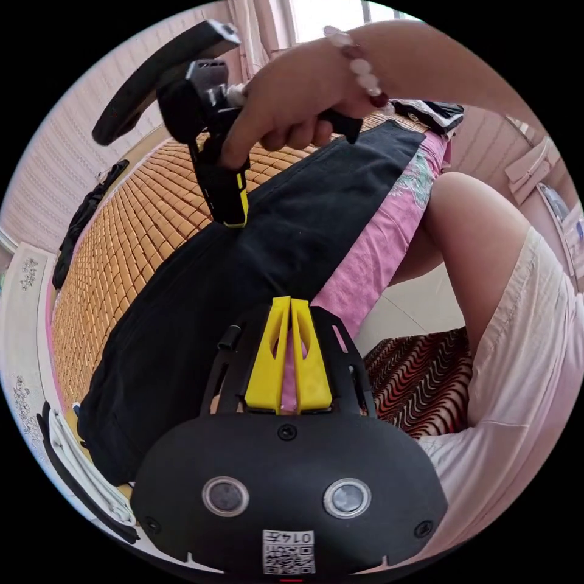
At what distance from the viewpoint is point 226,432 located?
0.044 meters

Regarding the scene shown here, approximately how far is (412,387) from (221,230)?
38.9 centimetres

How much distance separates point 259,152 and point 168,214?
216 mm

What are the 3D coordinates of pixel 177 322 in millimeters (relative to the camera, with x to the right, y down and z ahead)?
(-134, 28, 170)

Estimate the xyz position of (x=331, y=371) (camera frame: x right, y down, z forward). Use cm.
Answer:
(1.7, 3.4, 7.2)

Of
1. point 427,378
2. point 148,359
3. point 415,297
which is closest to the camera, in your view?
point 148,359

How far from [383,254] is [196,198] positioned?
12.58 inches

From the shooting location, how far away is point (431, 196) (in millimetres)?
226

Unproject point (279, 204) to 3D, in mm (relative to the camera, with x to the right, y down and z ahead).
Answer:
(-18, -119, 200)

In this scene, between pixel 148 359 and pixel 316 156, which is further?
pixel 316 156

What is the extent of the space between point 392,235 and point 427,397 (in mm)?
248

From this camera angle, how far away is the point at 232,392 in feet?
0.202

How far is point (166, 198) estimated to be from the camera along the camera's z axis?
0.265m

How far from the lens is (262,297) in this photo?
170 mm

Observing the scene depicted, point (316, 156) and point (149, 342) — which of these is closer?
point (149, 342)

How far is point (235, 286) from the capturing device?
0.569ft

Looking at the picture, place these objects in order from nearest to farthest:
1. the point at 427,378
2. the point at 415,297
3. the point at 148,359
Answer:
the point at 148,359
the point at 427,378
the point at 415,297

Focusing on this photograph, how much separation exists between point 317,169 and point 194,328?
0.270 metres

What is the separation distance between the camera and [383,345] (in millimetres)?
513

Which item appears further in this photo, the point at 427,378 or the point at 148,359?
the point at 427,378

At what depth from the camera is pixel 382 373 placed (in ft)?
1.223

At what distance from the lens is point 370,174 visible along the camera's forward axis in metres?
0.210

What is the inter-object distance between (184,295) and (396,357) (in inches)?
18.16
